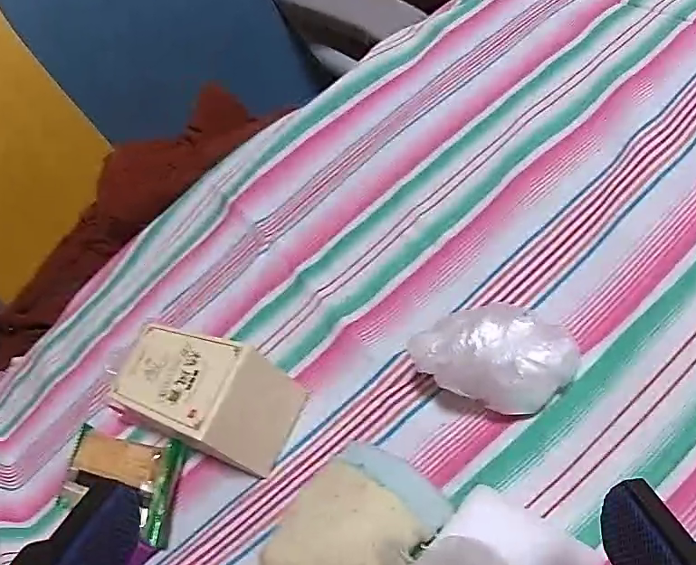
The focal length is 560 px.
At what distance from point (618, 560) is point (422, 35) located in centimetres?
45.3

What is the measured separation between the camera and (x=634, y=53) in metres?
0.319

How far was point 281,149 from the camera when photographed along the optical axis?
435mm

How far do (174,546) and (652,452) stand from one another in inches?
9.49

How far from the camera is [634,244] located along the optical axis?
0.784 feet

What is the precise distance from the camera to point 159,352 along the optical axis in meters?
0.292

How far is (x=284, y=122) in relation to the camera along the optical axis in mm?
455

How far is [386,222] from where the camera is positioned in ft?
1.103

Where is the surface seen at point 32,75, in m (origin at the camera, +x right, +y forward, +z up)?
(-0.547, 0.807, 0.366)

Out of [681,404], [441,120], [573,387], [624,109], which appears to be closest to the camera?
[681,404]

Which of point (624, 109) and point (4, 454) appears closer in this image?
point (624, 109)

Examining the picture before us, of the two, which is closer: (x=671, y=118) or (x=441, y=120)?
(x=671, y=118)

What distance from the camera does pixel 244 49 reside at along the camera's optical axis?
0.894m

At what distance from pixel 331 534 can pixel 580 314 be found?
0.143 meters

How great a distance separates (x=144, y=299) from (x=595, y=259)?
33.2cm

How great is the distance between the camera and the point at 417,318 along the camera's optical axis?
281 millimetres

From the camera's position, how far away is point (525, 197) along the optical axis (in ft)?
0.961

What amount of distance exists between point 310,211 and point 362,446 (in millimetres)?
207

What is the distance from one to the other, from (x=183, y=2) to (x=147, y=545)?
85.8cm

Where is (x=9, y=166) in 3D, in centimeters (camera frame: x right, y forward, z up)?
(-60.5, 85.1, 21.5)

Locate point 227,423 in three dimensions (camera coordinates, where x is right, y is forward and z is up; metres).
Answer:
(-0.056, 0.247, -0.064)

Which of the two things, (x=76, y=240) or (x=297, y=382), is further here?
(x=76, y=240)

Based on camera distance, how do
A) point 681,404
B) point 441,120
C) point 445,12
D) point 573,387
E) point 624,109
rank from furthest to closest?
point 445,12 → point 441,120 → point 624,109 → point 573,387 → point 681,404
